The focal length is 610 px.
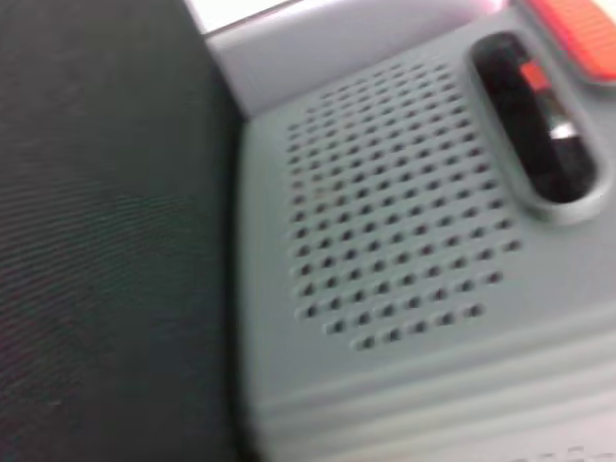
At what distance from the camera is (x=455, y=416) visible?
8.46 inches

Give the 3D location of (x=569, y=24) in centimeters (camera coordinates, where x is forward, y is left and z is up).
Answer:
(28.7, -12.1, 9.5)

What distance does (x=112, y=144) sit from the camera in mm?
214

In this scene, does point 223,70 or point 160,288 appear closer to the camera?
point 160,288

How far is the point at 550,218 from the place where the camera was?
227 mm

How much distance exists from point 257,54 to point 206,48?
0.114ft

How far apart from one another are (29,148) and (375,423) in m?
0.146

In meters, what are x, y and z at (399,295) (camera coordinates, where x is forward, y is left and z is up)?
(0.237, -0.035, -0.025)

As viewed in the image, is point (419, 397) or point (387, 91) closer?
point (419, 397)

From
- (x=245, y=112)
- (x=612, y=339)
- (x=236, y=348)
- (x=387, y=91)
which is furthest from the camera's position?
(x=245, y=112)

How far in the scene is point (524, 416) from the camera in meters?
0.211

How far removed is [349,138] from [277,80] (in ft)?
0.334

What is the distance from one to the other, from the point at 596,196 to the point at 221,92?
8.88 inches

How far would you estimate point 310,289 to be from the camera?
262mm

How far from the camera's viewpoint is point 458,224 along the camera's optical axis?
0.245 m

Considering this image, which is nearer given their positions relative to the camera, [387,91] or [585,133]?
[585,133]

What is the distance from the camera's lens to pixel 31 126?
0.565 feet

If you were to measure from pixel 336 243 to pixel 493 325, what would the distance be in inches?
3.11

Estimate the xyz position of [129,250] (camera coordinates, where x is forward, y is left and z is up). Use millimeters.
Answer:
(204, 59, -6)

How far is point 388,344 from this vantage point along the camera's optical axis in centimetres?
22.7

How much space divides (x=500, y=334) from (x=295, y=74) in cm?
23.6

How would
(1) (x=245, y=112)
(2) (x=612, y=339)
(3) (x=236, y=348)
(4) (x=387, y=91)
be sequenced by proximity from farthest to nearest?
(1) (x=245, y=112)
(4) (x=387, y=91)
(3) (x=236, y=348)
(2) (x=612, y=339)

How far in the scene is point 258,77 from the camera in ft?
1.283
